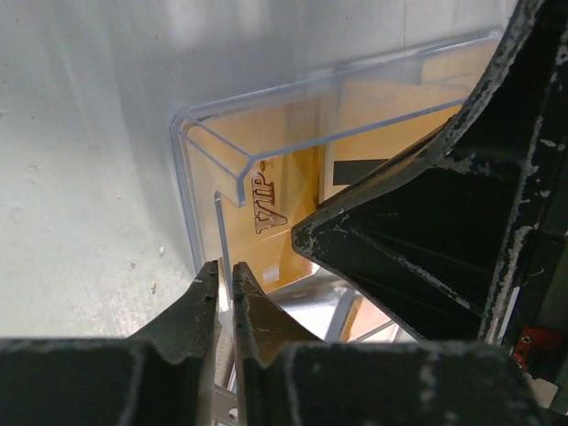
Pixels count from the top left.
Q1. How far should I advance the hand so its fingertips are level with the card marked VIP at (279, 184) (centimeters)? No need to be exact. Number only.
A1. 3

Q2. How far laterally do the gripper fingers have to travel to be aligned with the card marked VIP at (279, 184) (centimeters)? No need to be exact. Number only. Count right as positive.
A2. 2

